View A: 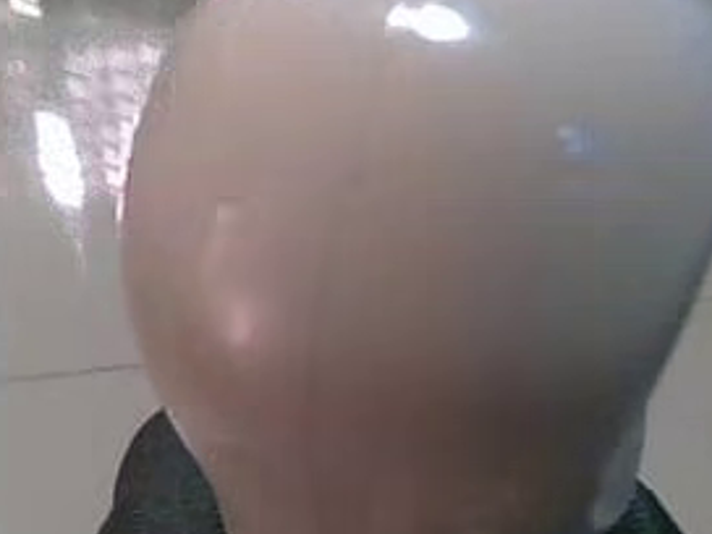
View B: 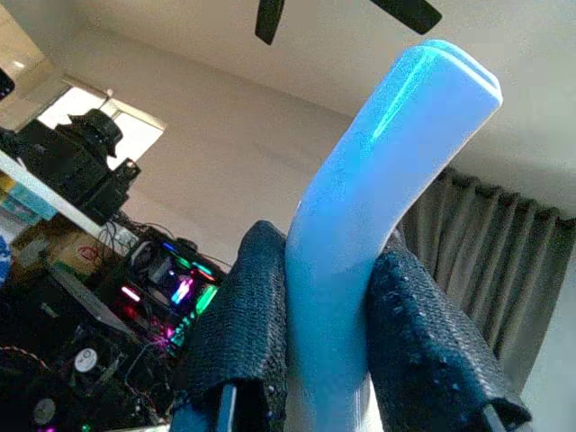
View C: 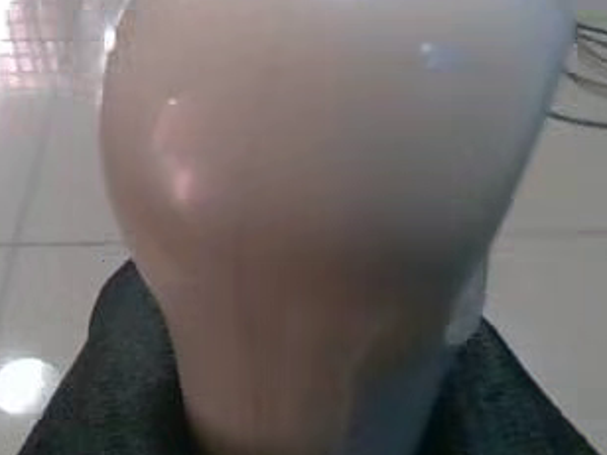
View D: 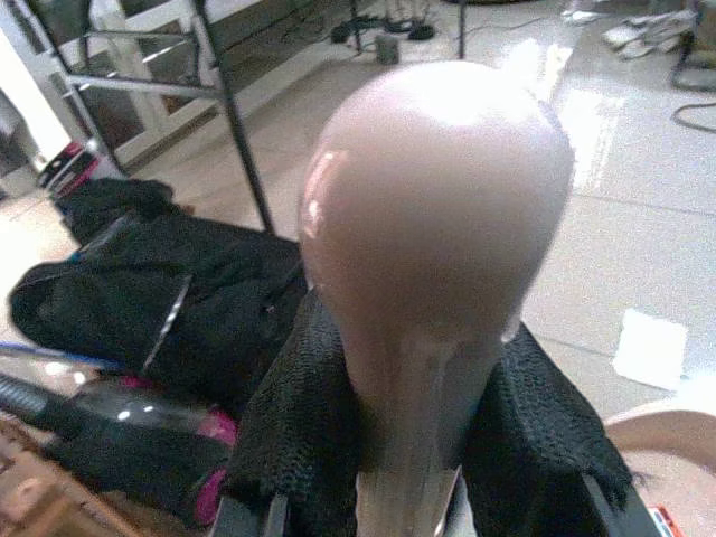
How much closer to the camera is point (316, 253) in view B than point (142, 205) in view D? 94.5 cm
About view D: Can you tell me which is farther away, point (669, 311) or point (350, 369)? point (669, 311)
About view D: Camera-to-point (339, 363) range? 6.5 cm
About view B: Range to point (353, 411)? 8.3 cm
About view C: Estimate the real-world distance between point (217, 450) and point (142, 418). 0.6 cm
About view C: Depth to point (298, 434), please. 5.8 cm
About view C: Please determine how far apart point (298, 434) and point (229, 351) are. 0.8 cm
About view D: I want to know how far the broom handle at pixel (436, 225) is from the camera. 5.6 cm
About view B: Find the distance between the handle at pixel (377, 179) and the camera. 7.6 cm
